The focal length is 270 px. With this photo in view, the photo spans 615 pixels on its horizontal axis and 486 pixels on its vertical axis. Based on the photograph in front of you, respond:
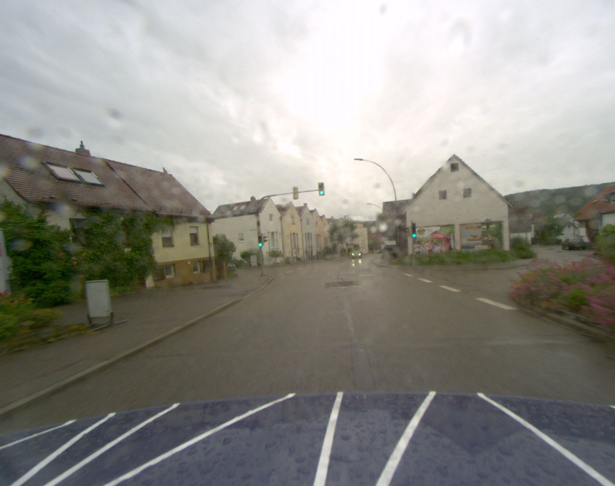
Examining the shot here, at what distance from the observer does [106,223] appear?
13995 mm

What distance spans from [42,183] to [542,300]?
1846cm

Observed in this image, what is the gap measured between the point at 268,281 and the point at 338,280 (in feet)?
14.2

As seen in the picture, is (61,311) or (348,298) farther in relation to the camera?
(61,311)

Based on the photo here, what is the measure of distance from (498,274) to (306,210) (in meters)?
40.0

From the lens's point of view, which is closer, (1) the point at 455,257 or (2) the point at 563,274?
(2) the point at 563,274

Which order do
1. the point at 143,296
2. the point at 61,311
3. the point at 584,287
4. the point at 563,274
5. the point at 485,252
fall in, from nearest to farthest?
the point at 584,287, the point at 563,274, the point at 61,311, the point at 143,296, the point at 485,252

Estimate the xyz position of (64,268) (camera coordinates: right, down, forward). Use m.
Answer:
(-9.66, 1.09, 12.39)

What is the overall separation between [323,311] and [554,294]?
18.6ft

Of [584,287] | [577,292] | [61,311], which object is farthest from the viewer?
[61,311]

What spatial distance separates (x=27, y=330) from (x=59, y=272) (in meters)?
7.15

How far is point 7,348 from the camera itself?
5.21m

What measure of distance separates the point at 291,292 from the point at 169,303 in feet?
15.1

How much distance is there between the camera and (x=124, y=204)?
1539 centimetres

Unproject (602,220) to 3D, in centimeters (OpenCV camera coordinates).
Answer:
(3647, -281, 2950)

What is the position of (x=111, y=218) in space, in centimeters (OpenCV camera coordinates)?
(-903, -112, 1422)

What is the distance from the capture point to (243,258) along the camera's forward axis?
42.7 m

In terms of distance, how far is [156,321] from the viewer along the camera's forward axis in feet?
25.5

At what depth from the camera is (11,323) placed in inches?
225

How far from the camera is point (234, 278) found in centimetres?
2176

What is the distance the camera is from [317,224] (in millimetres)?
56871

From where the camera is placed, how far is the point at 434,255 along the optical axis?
2158 cm

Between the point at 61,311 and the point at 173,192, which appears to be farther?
the point at 173,192
